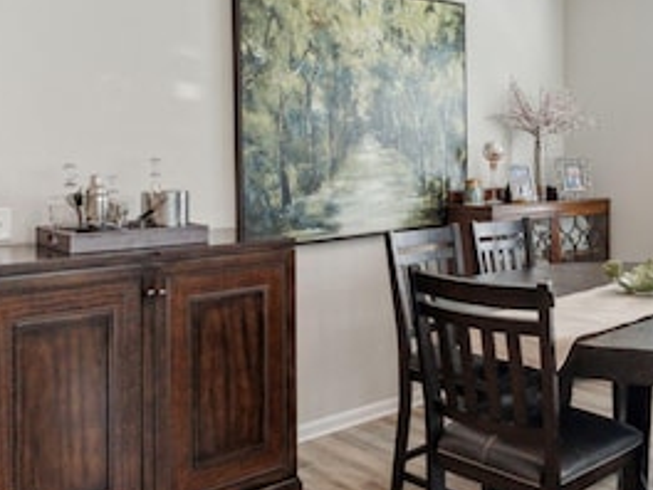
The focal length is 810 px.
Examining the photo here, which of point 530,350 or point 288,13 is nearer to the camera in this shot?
point 530,350

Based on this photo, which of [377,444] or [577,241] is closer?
[377,444]

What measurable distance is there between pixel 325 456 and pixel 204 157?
139 cm

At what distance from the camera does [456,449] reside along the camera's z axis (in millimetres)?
2194

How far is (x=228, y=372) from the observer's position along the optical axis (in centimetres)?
283

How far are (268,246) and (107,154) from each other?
2.31 feet

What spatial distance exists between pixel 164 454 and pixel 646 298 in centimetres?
165

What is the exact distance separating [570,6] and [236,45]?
2.50 metres

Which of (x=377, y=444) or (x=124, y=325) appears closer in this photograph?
(x=124, y=325)

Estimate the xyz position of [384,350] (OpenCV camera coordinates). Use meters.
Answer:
(0.30, 0.52, 4.08)

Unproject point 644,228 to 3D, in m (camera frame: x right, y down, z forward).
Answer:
(1.82, -0.10, 4.56)

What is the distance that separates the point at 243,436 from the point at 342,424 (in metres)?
1.09

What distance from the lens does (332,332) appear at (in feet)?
12.6

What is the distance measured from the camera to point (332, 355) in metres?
3.86

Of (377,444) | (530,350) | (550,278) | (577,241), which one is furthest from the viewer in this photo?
(577,241)

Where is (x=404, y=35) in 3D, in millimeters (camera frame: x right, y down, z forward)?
(393, -1049, 3954)

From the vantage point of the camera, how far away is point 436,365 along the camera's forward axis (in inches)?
87.6

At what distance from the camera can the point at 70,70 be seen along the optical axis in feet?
9.50

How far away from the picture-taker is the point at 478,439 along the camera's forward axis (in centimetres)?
217

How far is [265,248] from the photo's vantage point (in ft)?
9.49

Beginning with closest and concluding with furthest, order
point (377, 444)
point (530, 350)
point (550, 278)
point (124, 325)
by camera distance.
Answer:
point (530, 350) → point (124, 325) → point (550, 278) → point (377, 444)

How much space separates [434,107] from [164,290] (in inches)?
80.5

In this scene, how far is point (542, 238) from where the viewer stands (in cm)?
420
